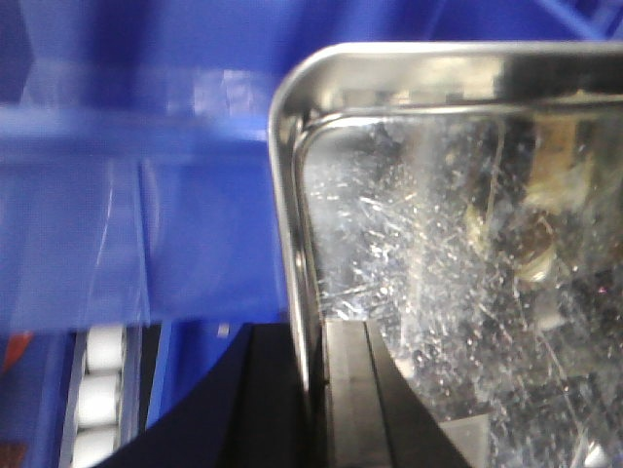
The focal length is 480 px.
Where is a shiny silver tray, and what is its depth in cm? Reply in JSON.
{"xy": [449, 175], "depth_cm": 16.9}
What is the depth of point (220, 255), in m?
0.30
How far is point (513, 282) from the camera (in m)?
0.17
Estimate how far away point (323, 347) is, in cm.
10.0
